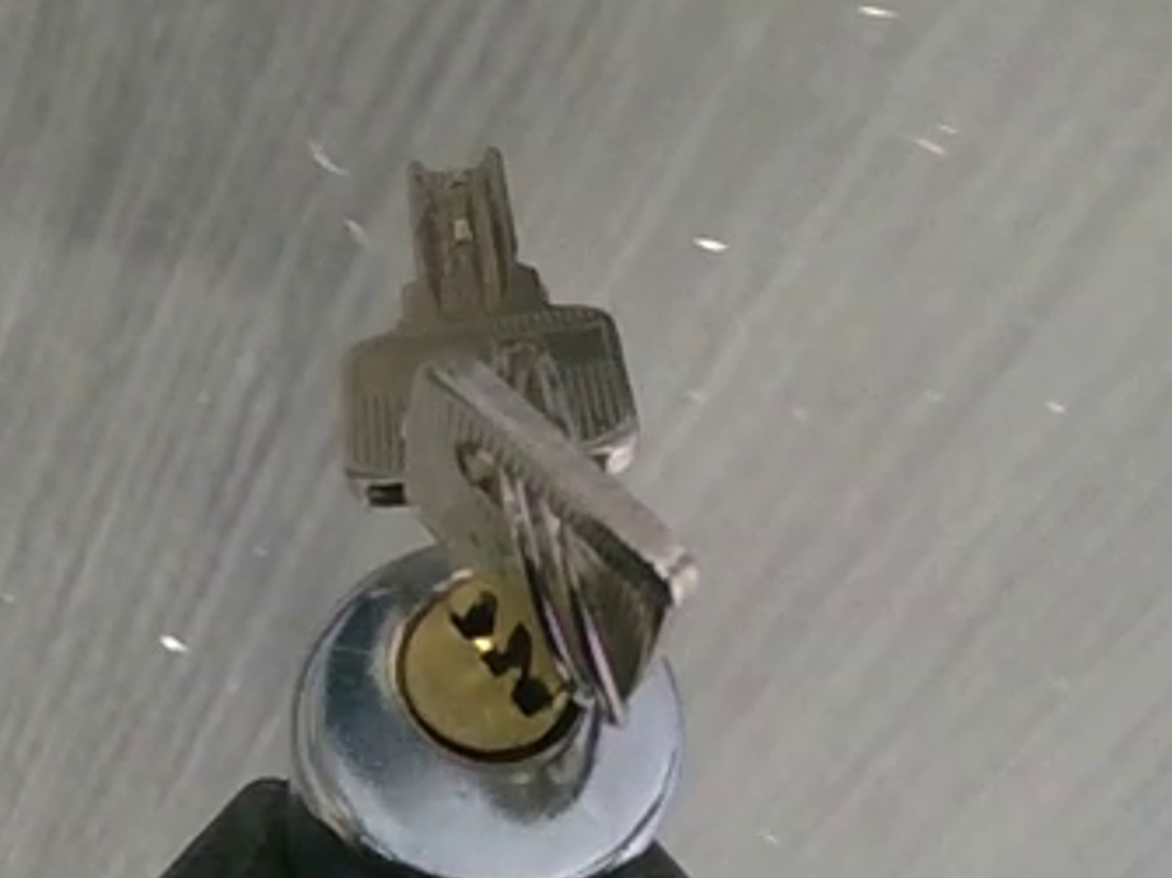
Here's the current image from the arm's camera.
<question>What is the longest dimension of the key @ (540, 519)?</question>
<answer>0.024 metres</answer>
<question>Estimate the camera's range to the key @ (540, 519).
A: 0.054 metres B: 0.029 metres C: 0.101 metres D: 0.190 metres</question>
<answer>C</answer>
